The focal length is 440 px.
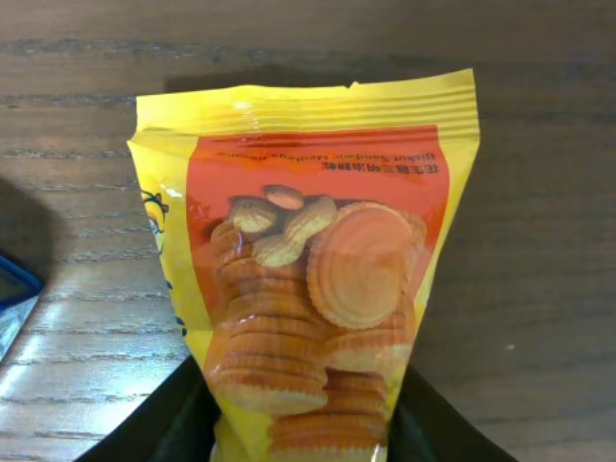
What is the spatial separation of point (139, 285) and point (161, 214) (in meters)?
0.031

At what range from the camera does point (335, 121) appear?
8.3 cm

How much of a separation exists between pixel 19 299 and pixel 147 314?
0.026m

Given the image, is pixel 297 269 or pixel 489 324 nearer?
pixel 297 269

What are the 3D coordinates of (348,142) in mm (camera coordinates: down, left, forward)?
(-16, -7, 80)

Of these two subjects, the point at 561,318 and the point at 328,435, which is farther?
the point at 561,318

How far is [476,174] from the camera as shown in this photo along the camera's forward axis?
9.8 cm

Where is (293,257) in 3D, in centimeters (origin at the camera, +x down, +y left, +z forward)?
(0.4, 0.2, 7.0)

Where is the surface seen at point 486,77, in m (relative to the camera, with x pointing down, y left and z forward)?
(-0.034, -0.039, 0.097)

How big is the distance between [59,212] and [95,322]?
0.027 metres

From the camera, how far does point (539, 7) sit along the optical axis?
0.096 m

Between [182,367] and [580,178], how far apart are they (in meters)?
0.094

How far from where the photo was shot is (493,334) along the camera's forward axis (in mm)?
101

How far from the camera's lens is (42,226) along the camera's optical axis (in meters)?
0.097

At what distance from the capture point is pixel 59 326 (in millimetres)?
99

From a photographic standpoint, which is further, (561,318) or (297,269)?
(561,318)

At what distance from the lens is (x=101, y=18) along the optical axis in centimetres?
9.4

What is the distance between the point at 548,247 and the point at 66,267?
0.110 metres

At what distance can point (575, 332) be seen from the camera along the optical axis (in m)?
0.102

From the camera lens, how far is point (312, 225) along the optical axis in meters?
0.070

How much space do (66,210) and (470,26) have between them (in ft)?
0.326
